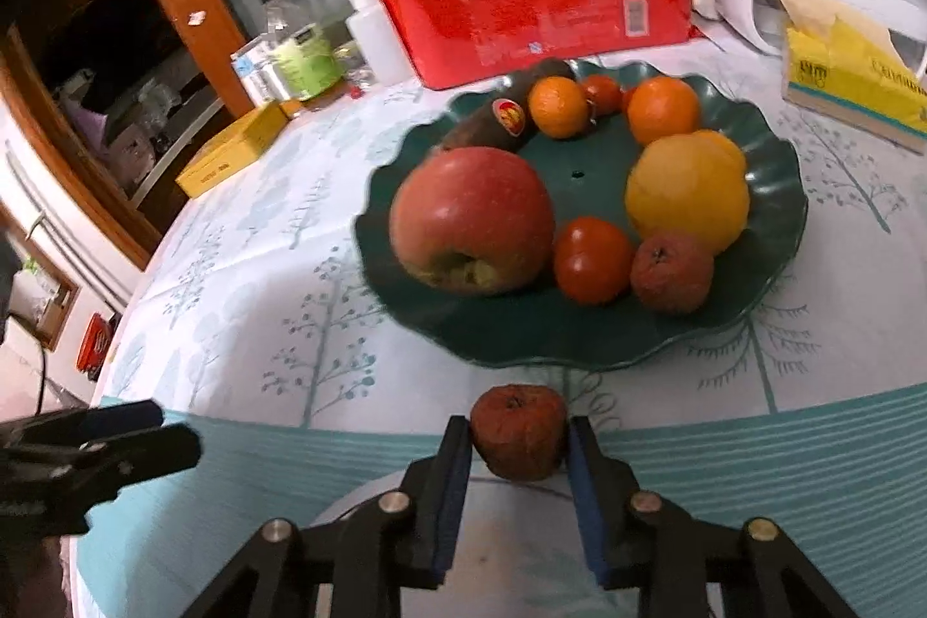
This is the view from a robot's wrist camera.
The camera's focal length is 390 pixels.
If a person has spotted the wrinkled red fruit at (671, 273), is looking rightward in the picture the right advice for finding the dark banana at (497, 119)?
(A) no
(B) yes
=> A
Horizontally in the camera view, the space between the red apple at (474, 220) and the wrinkled red fruit at (671, 273) lies on which side of the wrinkled red fruit at (671, 273), right or left?
(A) right
(B) left
=> B
Suppose a bug flipped the camera feed horizontally. Would the dark banana at (497, 119) then show up to the right or left of the yellow fruit at (687, 197)?
(A) left
(B) right
=> B
Scanning the photo from its right edge to its left, does the centre come before or after the yellow fruit at (687, 197)?
(A) before
(B) after
=> B
